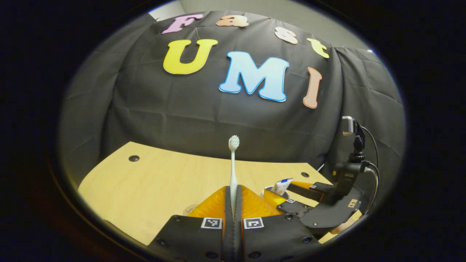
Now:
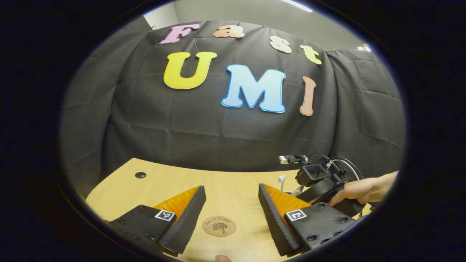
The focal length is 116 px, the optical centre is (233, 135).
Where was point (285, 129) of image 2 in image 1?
[285, 119]
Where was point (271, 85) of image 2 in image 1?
[273, 72]
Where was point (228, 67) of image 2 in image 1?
[229, 54]
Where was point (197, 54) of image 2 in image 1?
[198, 41]
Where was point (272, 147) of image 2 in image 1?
[269, 137]
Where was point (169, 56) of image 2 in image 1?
[170, 44]
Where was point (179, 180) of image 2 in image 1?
[169, 164]
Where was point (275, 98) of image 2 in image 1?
[276, 86]
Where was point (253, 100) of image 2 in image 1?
[252, 87]
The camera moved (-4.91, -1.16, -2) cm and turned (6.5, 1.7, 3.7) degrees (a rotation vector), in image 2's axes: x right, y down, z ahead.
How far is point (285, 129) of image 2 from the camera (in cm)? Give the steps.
Same point in image 1: (285, 119)
Lens distortion: small
Without the rotation = (285, 119) rotated by (-6.5, -1.7, -3.7) degrees = (280, 129)
Disparity in x = 280 − 285 = -5 px, too small to triangulate
Estimated depth ≈ 79.0 cm
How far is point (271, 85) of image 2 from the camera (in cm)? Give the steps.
Same point in image 1: (273, 72)
Lens distortion: too large to triangulate
Estimated depth ≈ 73.1 cm
